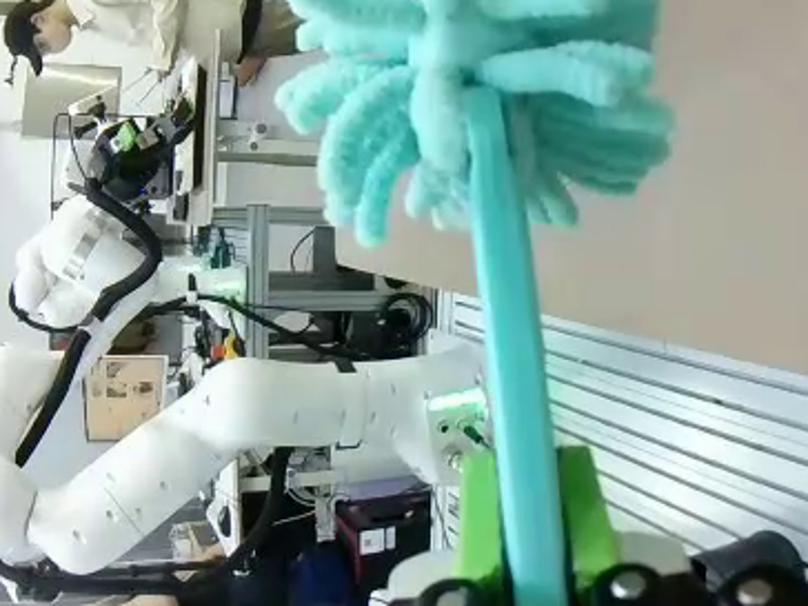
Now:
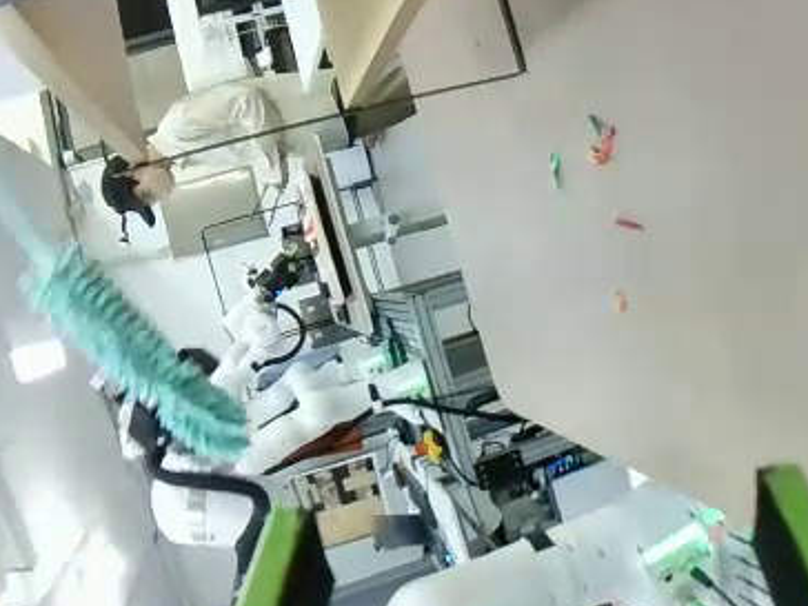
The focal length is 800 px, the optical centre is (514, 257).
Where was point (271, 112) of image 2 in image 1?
[182, 5]
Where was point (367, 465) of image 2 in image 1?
[158, 361]
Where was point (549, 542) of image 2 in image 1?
[352, 369]
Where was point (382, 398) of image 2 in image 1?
[198, 291]
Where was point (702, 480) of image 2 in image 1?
hidden
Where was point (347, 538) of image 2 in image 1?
[118, 434]
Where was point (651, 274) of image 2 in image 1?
hidden
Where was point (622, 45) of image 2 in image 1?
out of view
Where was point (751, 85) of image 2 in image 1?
out of view
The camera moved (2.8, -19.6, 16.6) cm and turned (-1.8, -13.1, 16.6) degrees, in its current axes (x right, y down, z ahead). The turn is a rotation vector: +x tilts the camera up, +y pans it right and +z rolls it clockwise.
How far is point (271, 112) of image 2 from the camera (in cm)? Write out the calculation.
In image 1: (182, 5)
Lens distortion: too large to triangulate
Depth by eye ~ 243.1 cm
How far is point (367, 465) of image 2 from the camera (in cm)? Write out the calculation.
In image 1: (158, 361)
Lens distortion: too large to triangulate
Depth by eye ~ 330.7 cm
